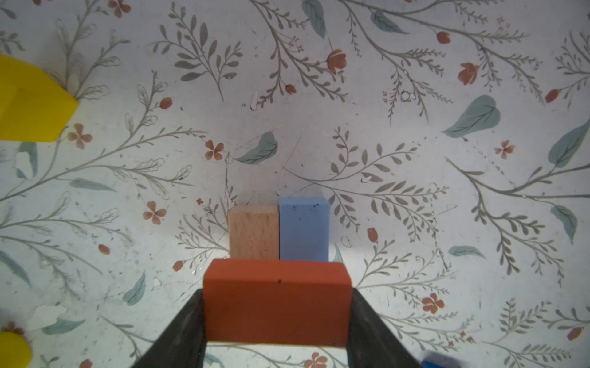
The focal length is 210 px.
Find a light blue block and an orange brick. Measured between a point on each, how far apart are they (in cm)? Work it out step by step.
Light blue block: pixel (304, 213), depth ~ 11.8 cm
Orange brick: pixel (271, 302), depth ~ 8.4 cm
Difference in the image plane ~ 3.4 cm
Depth difference = 11.8 - 8.4 = 3.4 cm
Straight-line distance = sqrt(difference in the image plane**2 + depth difference**2) = sqrt(3.4**2 + 3.4**2) = 4.8 cm
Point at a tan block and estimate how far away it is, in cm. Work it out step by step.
Position in the image: (253, 220)
Edges: (229, 232), (278, 232)
Span in pixels = 278 - 229 = 49 px
Real span ~ 2.8 cm
Distance from the camera = focal length * real span / span in pixels = 210 * 2.8 / 49 = 12.0 cm
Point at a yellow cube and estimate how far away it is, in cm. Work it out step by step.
Position in the image: (37, 108)
Edges: (39, 68), (39, 141)
Span in pixels = 141 - 68 = 73 px
Real span ~ 3.9 cm
Distance from the camera = focal length * real span / span in pixels = 210 * 3.9 / 73 = 11.2 cm
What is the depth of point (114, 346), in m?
0.146
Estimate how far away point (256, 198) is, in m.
0.132
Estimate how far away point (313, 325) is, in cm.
8.5
